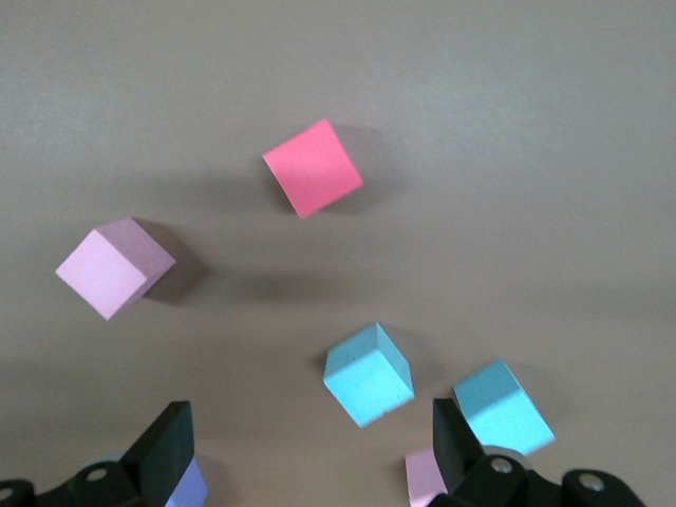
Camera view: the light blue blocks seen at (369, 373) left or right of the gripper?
right
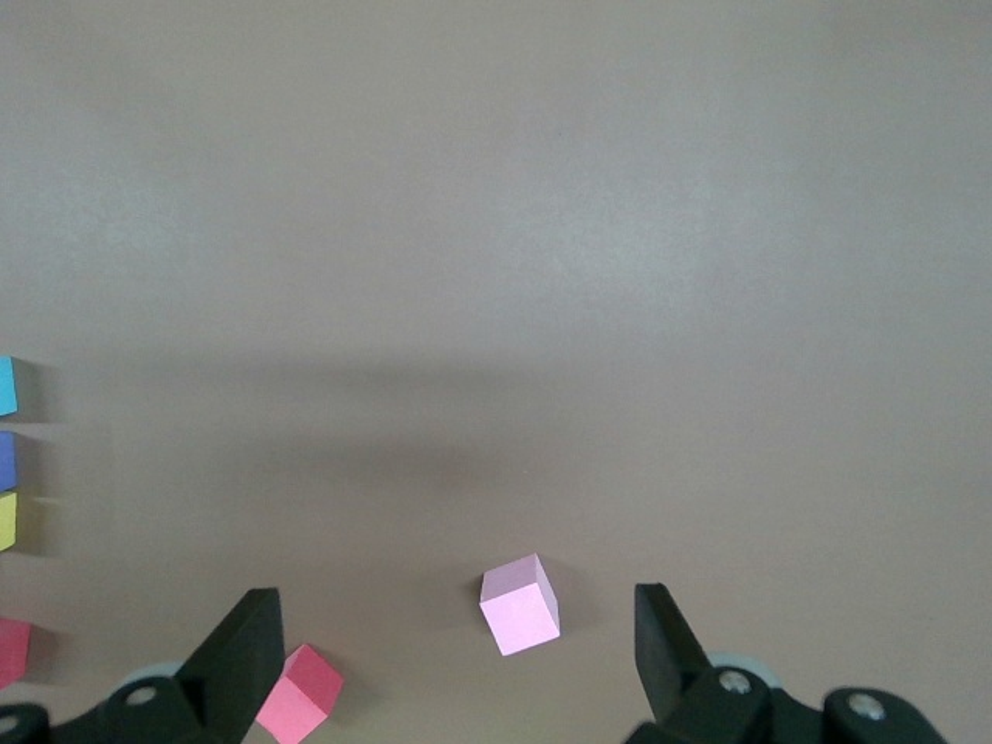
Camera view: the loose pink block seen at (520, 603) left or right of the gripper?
right
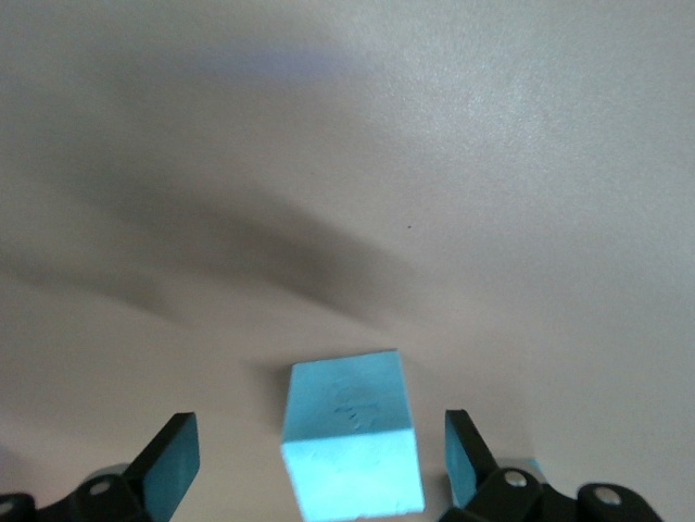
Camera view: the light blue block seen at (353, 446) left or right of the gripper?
right
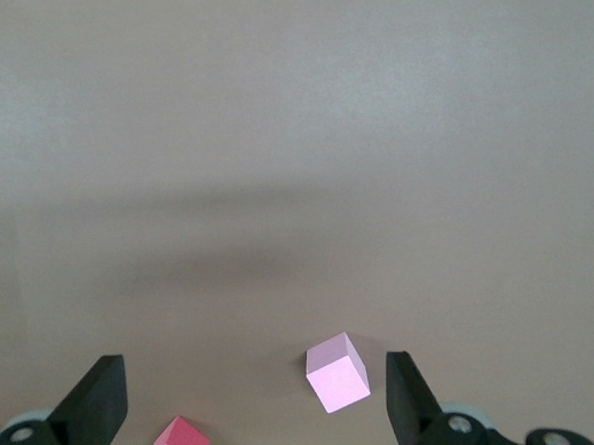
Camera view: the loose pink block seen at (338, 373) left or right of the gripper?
right
